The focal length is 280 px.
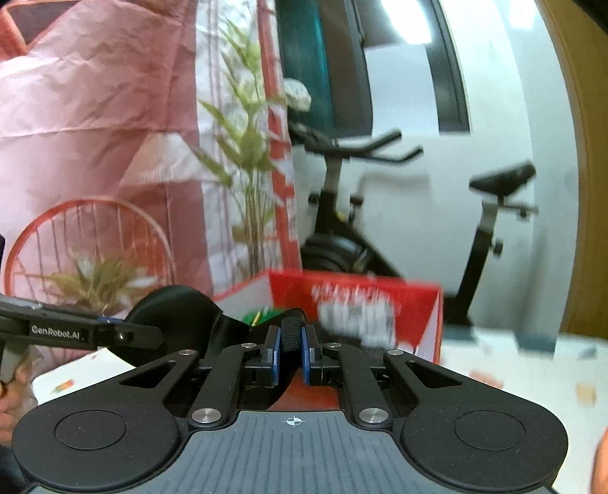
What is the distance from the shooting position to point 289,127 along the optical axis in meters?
0.941

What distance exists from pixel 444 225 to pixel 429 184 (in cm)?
18.5

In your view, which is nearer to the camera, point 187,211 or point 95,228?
point 95,228

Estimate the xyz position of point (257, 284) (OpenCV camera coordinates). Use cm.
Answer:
(-5.8, 3.4, 49.3)

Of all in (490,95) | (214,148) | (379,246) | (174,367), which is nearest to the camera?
(174,367)

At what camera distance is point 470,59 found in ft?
2.519

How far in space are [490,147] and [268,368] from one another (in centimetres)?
122.9

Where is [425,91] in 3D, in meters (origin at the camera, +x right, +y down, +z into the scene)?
(0.639, -0.825, 1.056)

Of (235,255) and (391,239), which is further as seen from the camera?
(391,239)

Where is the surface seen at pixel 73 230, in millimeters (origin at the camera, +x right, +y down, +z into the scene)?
(-417, -65, 424)

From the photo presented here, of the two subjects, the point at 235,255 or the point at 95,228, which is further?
the point at 235,255

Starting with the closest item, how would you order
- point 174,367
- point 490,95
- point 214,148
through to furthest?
point 174,367 → point 214,148 → point 490,95

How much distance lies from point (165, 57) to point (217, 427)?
0.767 metres

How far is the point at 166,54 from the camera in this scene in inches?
20.01

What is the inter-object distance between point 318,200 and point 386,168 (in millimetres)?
375

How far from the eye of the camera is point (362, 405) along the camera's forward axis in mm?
60

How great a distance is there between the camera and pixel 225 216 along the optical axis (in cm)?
75.9

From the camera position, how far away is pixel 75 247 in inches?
16.95

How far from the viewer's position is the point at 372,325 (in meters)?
0.437

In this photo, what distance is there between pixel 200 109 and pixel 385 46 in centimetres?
111.3

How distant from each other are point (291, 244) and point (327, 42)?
1.291 meters

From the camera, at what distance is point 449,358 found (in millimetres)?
399

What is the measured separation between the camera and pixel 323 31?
4.177 feet
